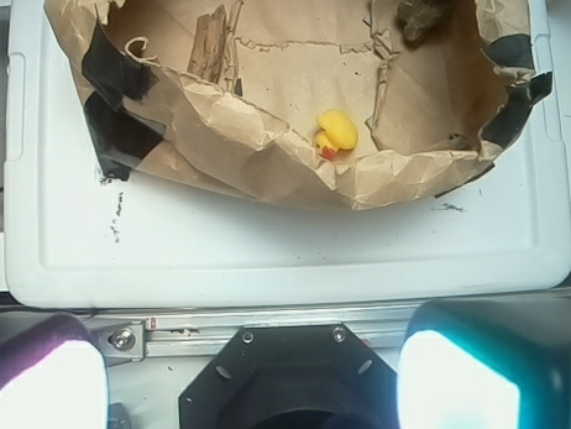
**Compute the depth of the yellow duck located at (336, 131) in camera coordinates.**
around 0.290 meters

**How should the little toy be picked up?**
Grip it gently around its body from above, taking care not to snag the crumpled edge beside it.

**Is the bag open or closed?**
The bag is open, so you can see inside it.

**How far do you reckon pixel (50, 192) is from the metal rail located at (272, 315)?**
around 0.186 meters

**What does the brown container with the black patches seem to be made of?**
It seems to be made of crumpled brown paper.

